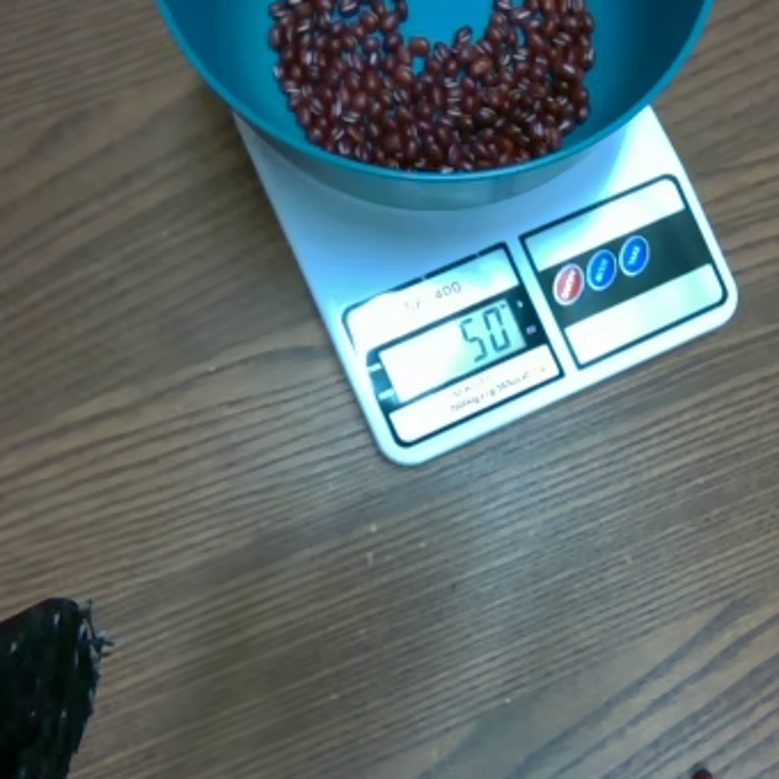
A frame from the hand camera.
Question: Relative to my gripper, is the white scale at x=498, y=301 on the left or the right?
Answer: Right!

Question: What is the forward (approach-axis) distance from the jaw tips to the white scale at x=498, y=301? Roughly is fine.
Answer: Around 8 in to go.

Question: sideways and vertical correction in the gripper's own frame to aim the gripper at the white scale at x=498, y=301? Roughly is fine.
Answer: You'd move 1 in to the right and 1 in down.

